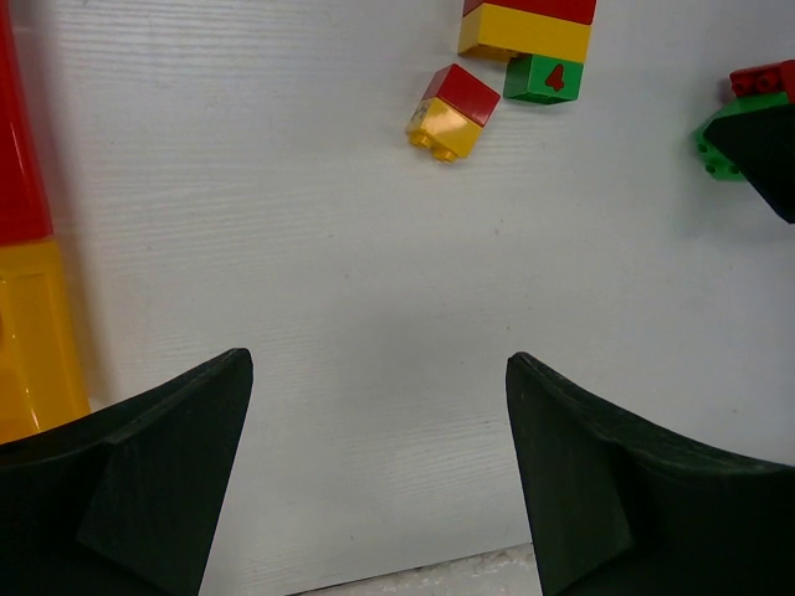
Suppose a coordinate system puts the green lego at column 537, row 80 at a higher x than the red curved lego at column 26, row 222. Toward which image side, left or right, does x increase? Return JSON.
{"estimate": "right"}

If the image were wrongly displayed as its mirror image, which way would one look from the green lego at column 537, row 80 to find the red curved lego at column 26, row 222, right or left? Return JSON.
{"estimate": "right"}

